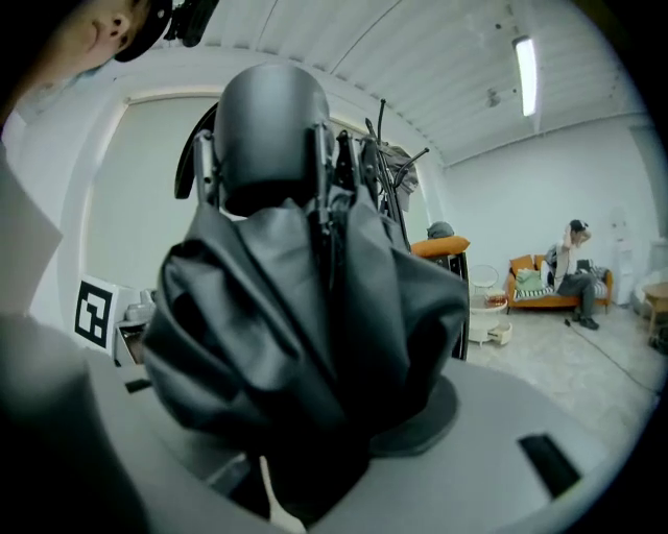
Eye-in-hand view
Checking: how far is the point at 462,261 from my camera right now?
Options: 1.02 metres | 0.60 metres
1.02 metres
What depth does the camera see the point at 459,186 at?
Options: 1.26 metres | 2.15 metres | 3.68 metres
2.15 metres
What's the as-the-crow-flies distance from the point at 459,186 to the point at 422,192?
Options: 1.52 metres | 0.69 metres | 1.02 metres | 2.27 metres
1.02 metres
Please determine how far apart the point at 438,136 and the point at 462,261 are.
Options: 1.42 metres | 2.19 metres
2.19 metres
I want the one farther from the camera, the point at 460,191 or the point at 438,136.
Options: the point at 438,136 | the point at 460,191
the point at 460,191
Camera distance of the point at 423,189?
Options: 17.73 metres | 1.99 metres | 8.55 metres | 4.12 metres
1.99 metres
